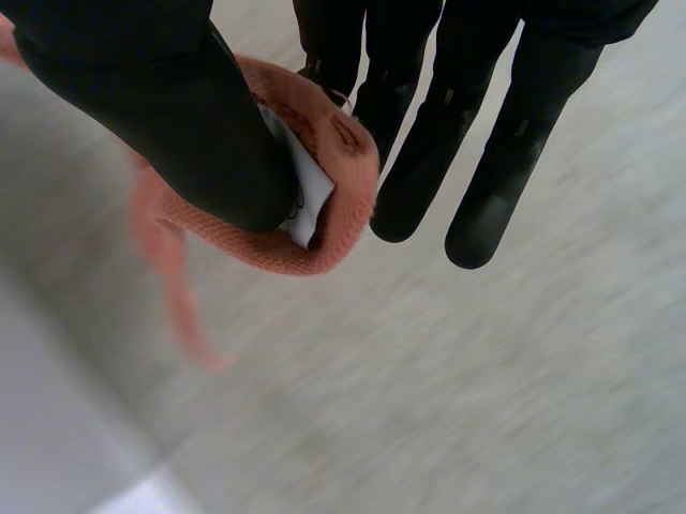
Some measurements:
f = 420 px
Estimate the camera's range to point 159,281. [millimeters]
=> About 525 millimeters.
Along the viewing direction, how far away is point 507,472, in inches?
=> 18 inches or so.
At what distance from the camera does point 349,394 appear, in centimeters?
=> Somewhere near 49 centimeters.
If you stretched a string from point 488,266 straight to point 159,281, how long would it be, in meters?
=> Somewhere around 0.40 meters.
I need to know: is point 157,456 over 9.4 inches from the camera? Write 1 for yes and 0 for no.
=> 1
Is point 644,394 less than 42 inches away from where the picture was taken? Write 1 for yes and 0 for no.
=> 1
